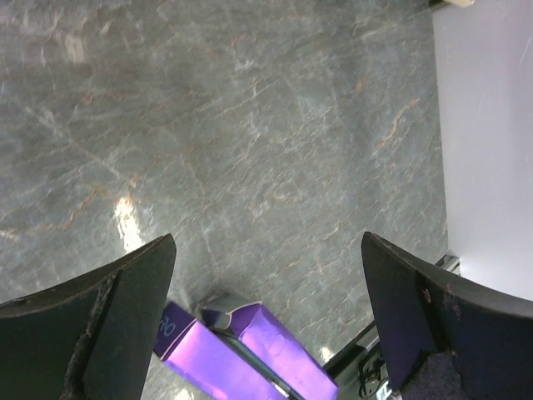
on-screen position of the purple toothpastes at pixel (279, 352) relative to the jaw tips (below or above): below
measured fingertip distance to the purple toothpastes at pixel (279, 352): 22 cm
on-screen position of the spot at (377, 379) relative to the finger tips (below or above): below
